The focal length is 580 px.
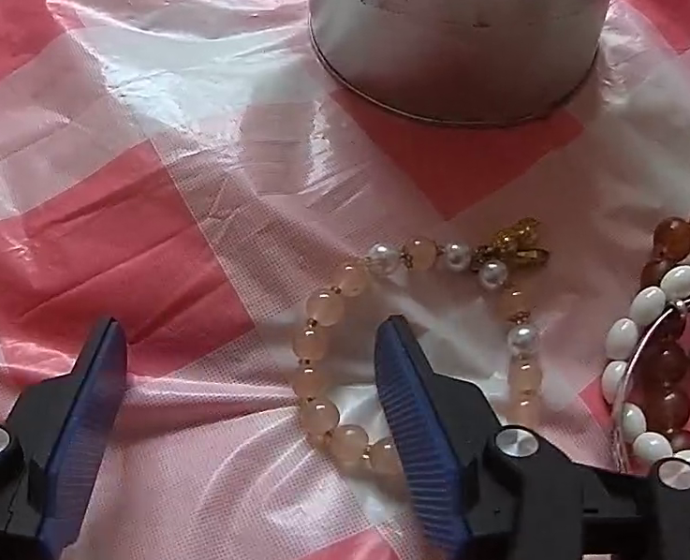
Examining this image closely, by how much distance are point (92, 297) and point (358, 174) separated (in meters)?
0.072

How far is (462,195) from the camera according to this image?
145mm

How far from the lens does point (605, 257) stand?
0.137 meters

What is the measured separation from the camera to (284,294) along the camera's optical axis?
12.8 cm

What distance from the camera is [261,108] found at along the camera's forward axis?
0.151 meters

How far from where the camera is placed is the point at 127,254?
0.126 m

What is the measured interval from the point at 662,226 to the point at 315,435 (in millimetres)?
103

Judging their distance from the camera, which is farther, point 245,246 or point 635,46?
point 635,46

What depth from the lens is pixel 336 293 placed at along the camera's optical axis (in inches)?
5.06

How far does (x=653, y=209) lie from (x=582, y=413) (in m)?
0.060

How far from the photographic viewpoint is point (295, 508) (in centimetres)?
10.9

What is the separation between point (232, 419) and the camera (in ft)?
0.380

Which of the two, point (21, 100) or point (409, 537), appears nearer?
point (409, 537)

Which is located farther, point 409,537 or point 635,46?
point 635,46

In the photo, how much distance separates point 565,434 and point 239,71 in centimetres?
13.0

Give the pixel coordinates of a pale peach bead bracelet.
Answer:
(330, 314)

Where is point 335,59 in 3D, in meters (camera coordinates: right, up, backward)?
(-0.002, 0.062, -0.156)

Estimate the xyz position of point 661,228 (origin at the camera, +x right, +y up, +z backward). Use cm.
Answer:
(8.5, 1.0, -13.8)

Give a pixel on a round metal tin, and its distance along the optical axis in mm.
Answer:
(455,51), 132 mm
